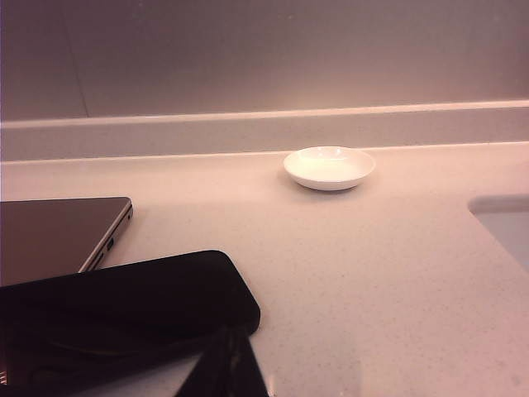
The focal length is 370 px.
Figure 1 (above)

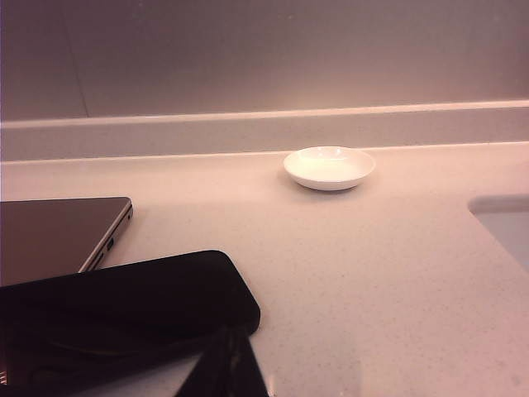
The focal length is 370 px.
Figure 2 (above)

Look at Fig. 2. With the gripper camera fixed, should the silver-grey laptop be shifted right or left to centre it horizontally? right
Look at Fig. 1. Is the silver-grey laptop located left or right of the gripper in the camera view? left
